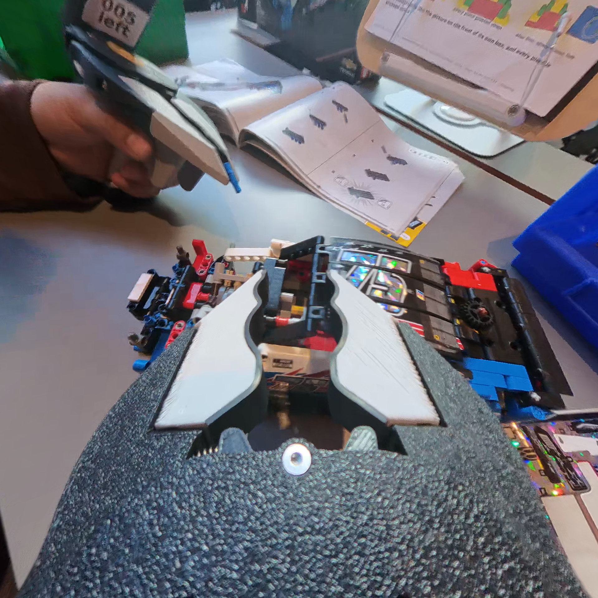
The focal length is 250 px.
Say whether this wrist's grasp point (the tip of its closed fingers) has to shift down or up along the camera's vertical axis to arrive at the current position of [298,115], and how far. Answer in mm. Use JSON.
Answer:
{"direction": "up", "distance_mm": 231}

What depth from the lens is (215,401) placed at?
6.7 centimetres

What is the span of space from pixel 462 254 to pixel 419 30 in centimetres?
32.3

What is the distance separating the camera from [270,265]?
0.180 meters

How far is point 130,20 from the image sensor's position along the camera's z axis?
7.94 inches

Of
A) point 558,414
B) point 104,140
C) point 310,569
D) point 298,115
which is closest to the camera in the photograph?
point 310,569

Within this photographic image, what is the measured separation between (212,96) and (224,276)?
1.006 feet

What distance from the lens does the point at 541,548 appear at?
0.044 metres

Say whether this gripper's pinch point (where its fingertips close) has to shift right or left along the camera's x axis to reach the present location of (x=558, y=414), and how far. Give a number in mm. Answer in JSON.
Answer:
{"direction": "right", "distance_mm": 196}

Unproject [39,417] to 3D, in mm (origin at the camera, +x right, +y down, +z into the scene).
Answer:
(-170, 78, 165)

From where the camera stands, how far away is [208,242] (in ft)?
0.837

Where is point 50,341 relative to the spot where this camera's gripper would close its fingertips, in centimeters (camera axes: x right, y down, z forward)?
(-18.8, 4.7, 3.8)

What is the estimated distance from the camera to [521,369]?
156 mm

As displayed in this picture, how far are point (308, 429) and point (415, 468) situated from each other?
0.135 meters

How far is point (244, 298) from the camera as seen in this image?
0.359 feet

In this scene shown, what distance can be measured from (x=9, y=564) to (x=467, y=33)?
2.132 feet

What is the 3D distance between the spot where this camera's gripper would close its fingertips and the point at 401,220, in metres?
0.202

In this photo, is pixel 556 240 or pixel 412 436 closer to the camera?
pixel 412 436

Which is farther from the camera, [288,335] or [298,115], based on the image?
[298,115]

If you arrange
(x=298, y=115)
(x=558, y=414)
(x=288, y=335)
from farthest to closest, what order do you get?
(x=298, y=115) > (x=558, y=414) > (x=288, y=335)

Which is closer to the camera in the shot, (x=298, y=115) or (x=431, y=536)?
(x=431, y=536)

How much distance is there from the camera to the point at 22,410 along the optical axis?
0.544 feet

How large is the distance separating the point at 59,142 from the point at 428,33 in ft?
1.498

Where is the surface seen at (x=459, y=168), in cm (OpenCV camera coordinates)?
(23.4, -19.0, 36.5)

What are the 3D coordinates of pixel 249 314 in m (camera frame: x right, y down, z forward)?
(-0.019, 0.006, 0.100)

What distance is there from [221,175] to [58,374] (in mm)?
187

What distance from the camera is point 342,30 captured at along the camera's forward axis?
469 millimetres
